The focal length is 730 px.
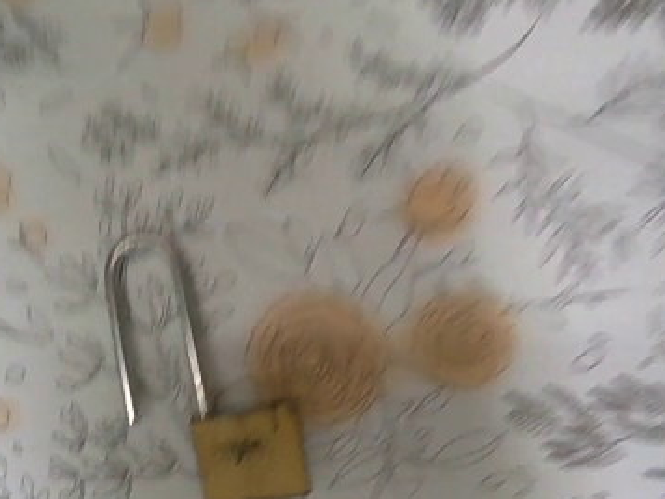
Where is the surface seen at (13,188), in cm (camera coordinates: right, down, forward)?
(-9.5, -1.8, 21.0)

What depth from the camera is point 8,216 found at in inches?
8.26

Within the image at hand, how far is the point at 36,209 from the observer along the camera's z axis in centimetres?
20.9

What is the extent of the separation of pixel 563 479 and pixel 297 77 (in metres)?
0.135

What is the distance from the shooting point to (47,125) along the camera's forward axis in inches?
8.25

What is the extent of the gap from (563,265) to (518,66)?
56mm

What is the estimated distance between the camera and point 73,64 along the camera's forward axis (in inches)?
8.25

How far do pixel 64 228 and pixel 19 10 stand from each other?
6.6 cm

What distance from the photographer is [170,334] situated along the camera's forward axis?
0.682 ft

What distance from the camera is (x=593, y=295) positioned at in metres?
0.204

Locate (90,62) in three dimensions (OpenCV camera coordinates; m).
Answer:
(-0.071, -0.055, 0.210)

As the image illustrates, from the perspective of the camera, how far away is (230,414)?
0.202 meters

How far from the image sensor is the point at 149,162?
0.209 m

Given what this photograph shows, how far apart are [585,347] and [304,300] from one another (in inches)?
3.09

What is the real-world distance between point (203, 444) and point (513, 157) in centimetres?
11.6

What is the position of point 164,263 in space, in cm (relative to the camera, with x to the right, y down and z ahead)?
(-4.9, 0.4, 20.8)

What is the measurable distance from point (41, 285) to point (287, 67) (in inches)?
3.78

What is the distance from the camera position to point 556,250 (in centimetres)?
20.5
